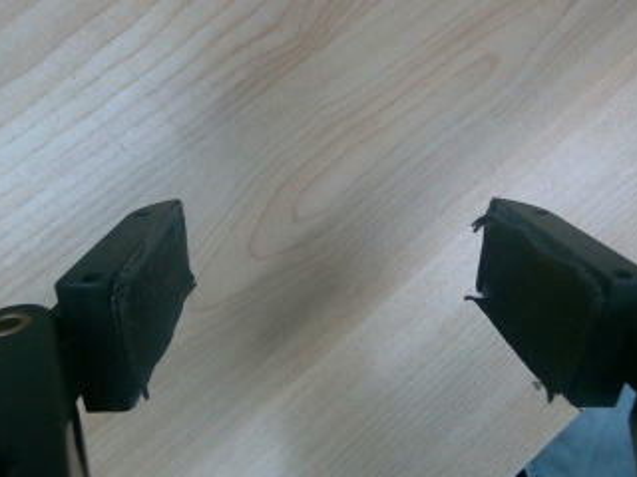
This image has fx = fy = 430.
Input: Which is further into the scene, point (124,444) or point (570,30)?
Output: Point (570,30).
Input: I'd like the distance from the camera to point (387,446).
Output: 6.4 inches.
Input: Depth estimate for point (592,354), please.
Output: 3.0 inches.
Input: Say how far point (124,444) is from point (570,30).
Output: 9.3 inches.
